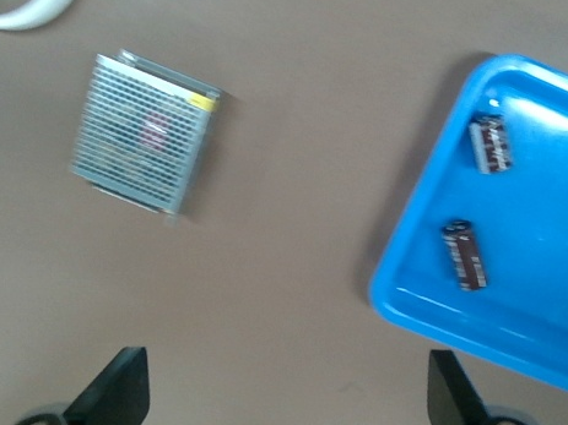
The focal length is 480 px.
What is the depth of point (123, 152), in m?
0.418
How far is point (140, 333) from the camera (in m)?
0.506
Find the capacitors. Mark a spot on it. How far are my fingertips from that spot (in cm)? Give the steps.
Where the fingertips would meet: at (288, 374), depth ≈ 16.4 cm
Capacitors: at (464, 254), depth ≈ 42.9 cm
Ahead = object depth − fingertip depth = 42.9 − 16.4 = 26.5 cm
Right of the fingertips ≈ 14.3 cm
Down from the fingertips ≈ -0.9 cm
Total distance = √(ahead² + right² + down²) = √(26.5² + 14.3² + (-0.9)²) = 30.1 cm
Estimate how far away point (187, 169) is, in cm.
41.6
